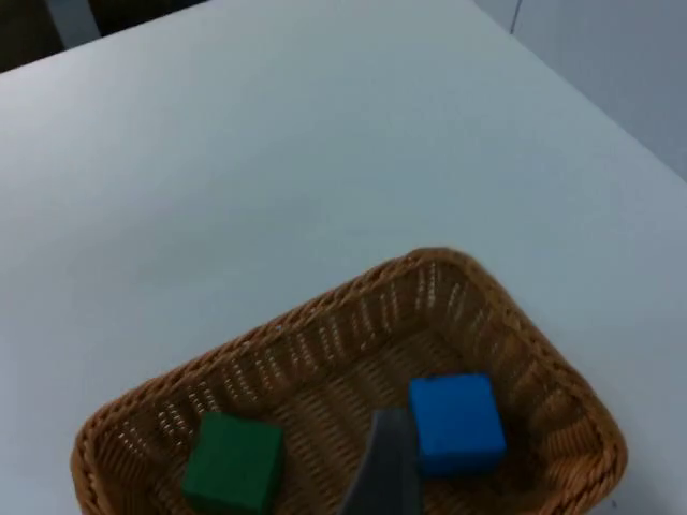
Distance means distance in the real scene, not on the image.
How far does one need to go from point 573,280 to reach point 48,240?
427 mm

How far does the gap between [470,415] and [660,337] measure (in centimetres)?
19.7

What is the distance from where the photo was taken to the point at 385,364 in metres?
0.47

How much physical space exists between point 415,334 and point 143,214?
0.828 feet

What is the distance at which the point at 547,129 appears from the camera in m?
0.62

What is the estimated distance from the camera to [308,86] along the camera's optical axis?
2.113ft

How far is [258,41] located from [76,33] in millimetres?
587

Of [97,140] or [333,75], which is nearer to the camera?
[97,140]

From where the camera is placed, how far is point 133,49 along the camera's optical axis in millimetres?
667

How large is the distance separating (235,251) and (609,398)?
306 millimetres

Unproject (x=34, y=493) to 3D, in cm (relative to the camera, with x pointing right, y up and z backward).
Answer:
(-20.1, -14.2, -43.3)

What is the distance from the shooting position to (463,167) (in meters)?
0.59

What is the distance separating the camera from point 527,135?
0.61 m

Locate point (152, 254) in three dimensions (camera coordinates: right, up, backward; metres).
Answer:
(-0.154, 0.017, -0.534)

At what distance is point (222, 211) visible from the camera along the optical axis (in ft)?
1.83

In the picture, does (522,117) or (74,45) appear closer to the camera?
(522,117)

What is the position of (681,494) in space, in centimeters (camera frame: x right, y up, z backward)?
(22.6, -14.5, -43.9)

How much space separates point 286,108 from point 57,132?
0.21 metres

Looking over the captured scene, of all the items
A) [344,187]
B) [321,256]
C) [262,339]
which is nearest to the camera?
[262,339]

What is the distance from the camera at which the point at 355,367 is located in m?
0.47

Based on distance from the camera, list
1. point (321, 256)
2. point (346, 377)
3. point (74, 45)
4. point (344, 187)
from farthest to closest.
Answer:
point (74, 45) > point (344, 187) > point (321, 256) > point (346, 377)

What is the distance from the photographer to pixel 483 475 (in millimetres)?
434
